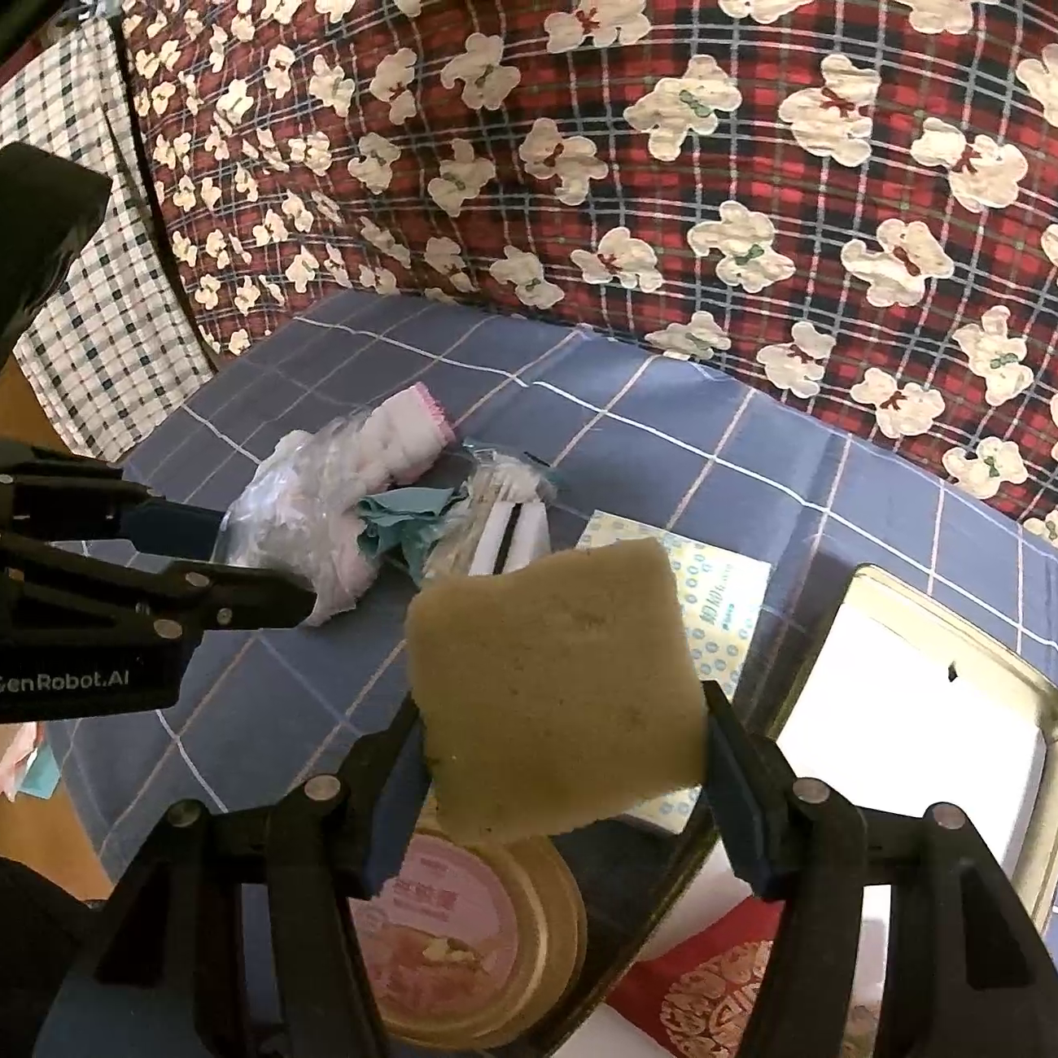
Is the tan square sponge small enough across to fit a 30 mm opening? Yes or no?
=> No.
